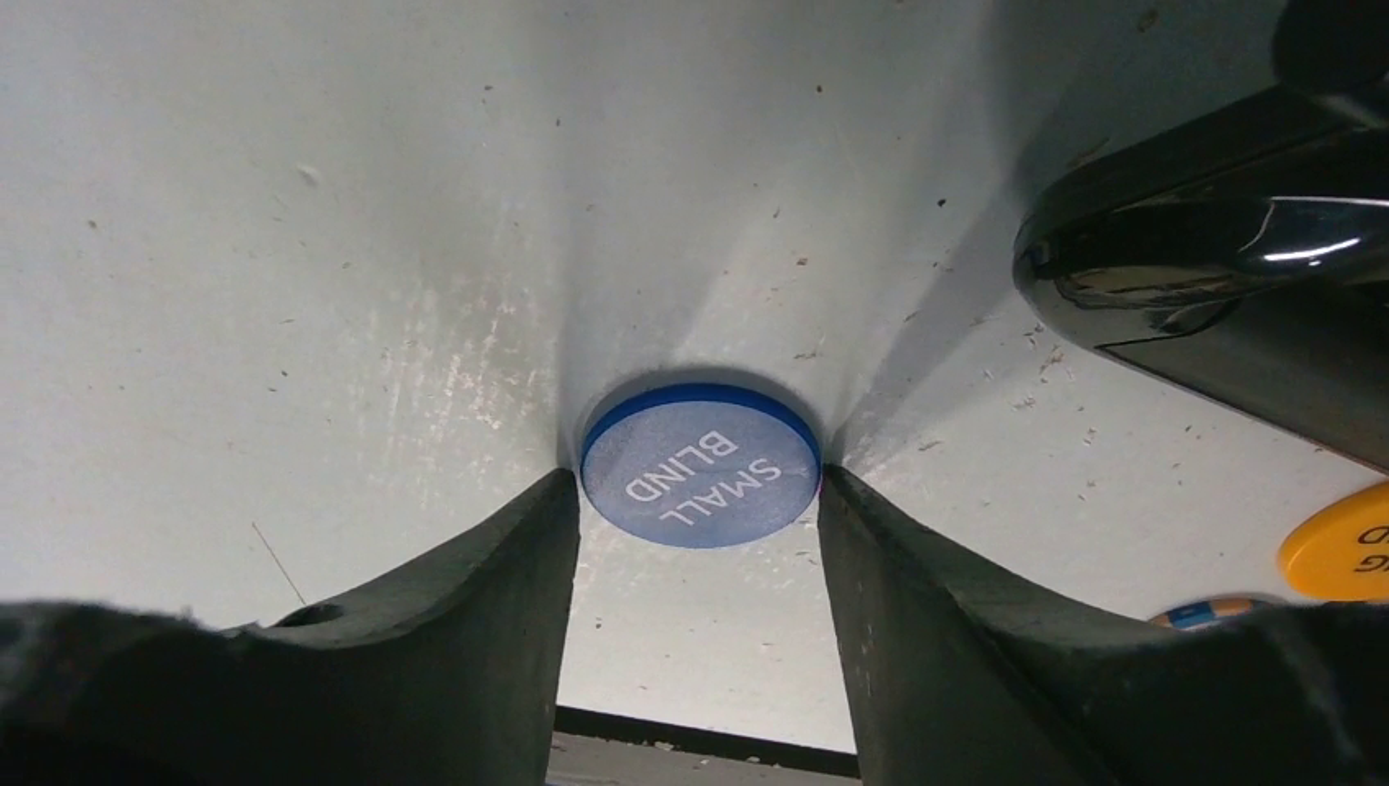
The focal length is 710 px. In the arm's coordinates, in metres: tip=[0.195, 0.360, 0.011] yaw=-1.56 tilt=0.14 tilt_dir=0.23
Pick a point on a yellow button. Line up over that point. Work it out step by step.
Yellow button: pixel (1334, 555)
Going straight down, the gripper lands at: (697, 476)
Gap right in the picture: about 0.150 m
Gap up in the picture: about -0.027 m
Picture right, in the arm's axes = (cos(yaw), sin(yaw)) = (cos(-1.56), sin(-1.56)) = (0.011, -1.000)
Picture up, in the arm's axes = (-sin(yaw), cos(yaw)) = (1.000, 0.011)
Move = gap right * picture right + gap up * picture up = 0.150 * (0.011, -1.000) + (-0.027) * (1.000, 0.011) = (-0.025, -0.150) m
Goal = tip + move = (0.195, 0.360) + (-0.025, -0.150) = (0.170, 0.210) m
Distance to move = sqrt((-0.025)^2 + (-0.150)^2) = 0.152 m
Lined up to begin with (within 0.02 m)? 0.152 >= 0.02, so no
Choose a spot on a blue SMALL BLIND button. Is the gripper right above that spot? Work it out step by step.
Blue SMALL BLIND button: pixel (701, 451)
Going straight down, the gripper lands at: (697, 476)
Gap right in the picture: about 0.001 m
Gap up in the picture: about 0.013 m
Picture right, in the arm's axes = (cos(yaw), sin(yaw)) = (cos(-1.56), sin(-1.56)) = (0.011, -1.000)
Picture up, in the arm's axes = (-sin(yaw), cos(yaw)) = (1.000, 0.011)
Move = gap right * picture right + gap up * picture up = 0.001 * (0.011, -1.000) + 0.013 * (1.000, 0.011) = (0.013, -0.001) m
Goal = tip + move = (0.195, 0.360) + (0.013, -0.001) = (0.208, 0.359) m
Distance to move = sqrt(0.013^2 + (-0.001)^2) = 0.013 m
Lined up (within 0.02 m)? 0.013 < 0.02, so yes
